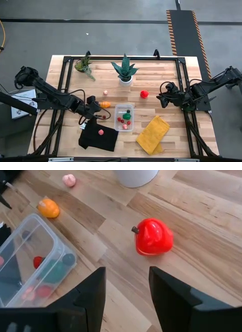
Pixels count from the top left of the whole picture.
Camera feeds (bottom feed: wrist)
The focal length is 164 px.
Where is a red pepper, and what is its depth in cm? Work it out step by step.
Pixel: (153, 236)
Edge pixels: (135, 239), (172, 232)
Span in pixels = sqrt((172 - 135)^2 + (239 - 232)^2) = 38 px
Physical span: about 5.8 cm
Depth = focal length * physical span / span in pixels = 164 * 5.8 / 38 = 25.0 cm
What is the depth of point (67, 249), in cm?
30.9
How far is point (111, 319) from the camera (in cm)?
26.7
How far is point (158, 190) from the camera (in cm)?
31.7
